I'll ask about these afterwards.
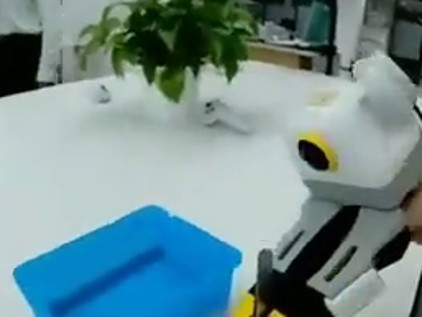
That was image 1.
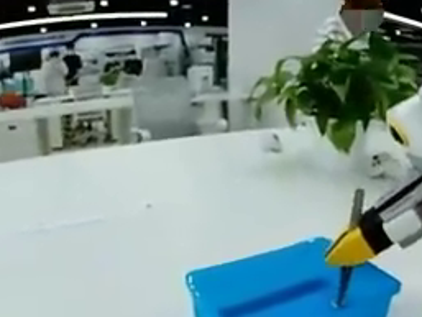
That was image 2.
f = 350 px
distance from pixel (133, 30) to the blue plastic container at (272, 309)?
528.3 centimeters
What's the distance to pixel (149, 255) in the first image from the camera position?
35.1 centimeters
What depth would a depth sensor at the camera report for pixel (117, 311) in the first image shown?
28.1 centimeters
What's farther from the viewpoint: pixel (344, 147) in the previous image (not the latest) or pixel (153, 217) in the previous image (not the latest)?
Pixel (153, 217) in the previous image (not the latest)
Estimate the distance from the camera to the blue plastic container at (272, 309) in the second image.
32.2 centimeters
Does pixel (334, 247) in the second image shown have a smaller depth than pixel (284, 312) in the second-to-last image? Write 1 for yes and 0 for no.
0
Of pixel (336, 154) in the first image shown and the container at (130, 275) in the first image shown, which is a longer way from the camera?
The container at (130, 275) in the first image shown
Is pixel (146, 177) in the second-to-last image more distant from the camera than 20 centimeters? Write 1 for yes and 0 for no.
1
